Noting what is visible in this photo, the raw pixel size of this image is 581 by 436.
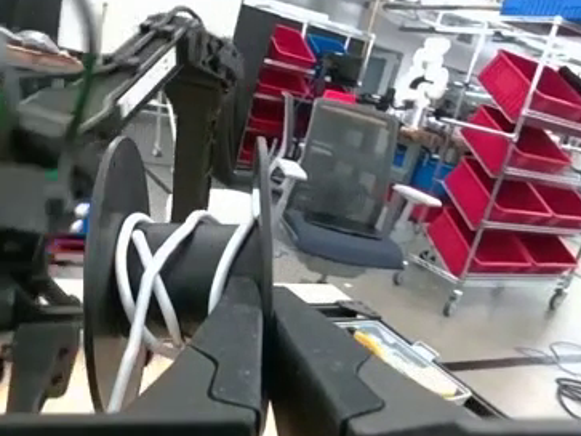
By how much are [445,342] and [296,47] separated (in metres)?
3.183

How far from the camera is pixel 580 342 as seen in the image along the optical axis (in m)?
3.464

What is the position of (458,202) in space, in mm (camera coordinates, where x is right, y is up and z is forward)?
(1026, 96, 3418)

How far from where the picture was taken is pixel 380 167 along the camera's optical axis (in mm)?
2884

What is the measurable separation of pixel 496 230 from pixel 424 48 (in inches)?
49.83

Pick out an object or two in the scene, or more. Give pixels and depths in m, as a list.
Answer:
- black-and-silver reel (181, 297): 0.122 m

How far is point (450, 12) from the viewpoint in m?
5.421

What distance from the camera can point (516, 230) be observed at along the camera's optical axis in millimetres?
3425

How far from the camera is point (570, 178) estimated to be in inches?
140.76

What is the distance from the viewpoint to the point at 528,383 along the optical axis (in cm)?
272.7

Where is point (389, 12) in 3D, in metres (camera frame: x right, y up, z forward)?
(1.004, 2.142, 5.577)

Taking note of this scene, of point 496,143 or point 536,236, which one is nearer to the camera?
point 496,143

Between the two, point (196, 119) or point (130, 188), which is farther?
point (196, 119)

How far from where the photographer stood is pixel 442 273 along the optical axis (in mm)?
3405

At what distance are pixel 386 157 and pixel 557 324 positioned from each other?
1.739 meters

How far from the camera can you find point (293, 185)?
8.105 ft

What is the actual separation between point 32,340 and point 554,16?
11.128 ft

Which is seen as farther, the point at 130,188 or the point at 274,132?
the point at 274,132
